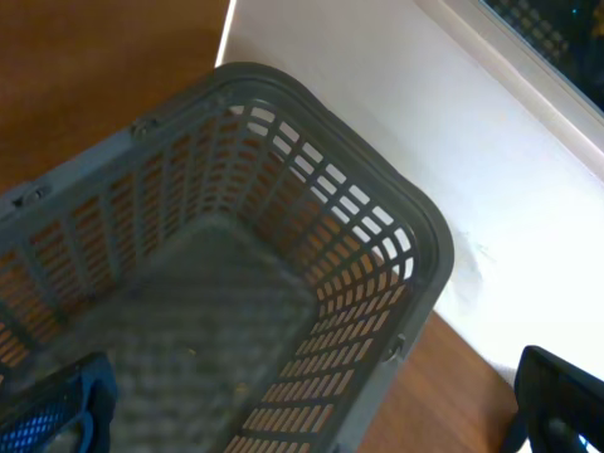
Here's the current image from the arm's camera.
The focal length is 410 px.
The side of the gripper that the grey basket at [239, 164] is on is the left.
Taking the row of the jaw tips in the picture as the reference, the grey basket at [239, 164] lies above it.
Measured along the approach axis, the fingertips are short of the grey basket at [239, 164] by 42.9 centimetres.
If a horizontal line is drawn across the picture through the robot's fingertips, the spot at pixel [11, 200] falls above it.
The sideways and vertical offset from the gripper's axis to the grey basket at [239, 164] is 10.1 centimetres left and 8.4 centimetres down.
